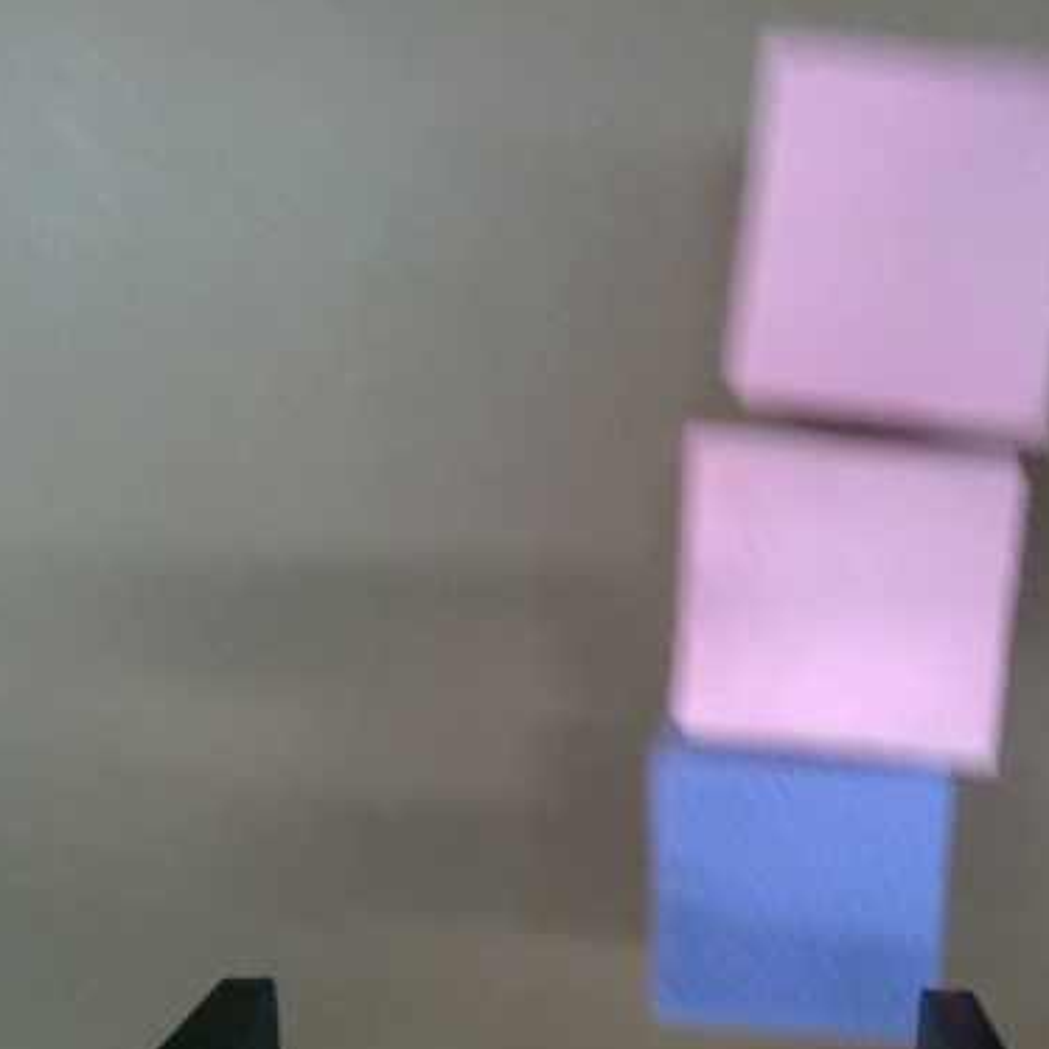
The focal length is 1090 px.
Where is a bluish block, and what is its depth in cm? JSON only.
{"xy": [800, 870], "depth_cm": 21.7}
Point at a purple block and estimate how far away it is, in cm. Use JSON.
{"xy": [918, 211], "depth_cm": 19.2}
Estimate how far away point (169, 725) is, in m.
0.294
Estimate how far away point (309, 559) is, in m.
0.280
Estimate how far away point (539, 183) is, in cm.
25.4
